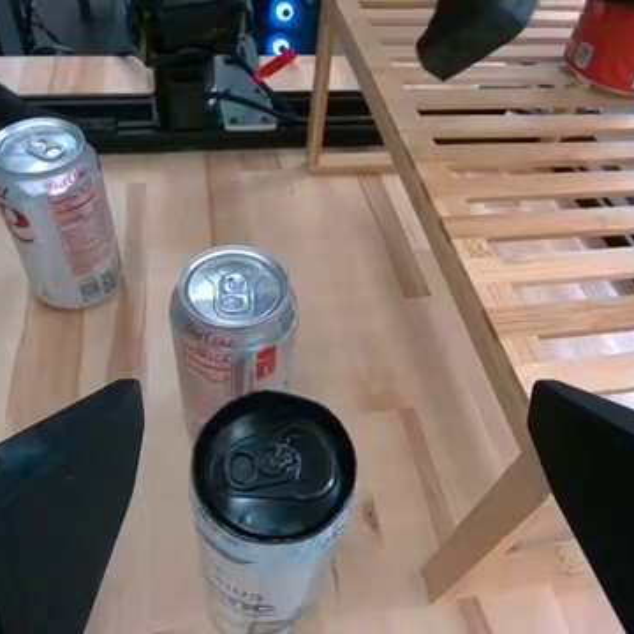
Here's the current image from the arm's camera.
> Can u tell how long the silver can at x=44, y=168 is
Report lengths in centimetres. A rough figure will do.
13 centimetres
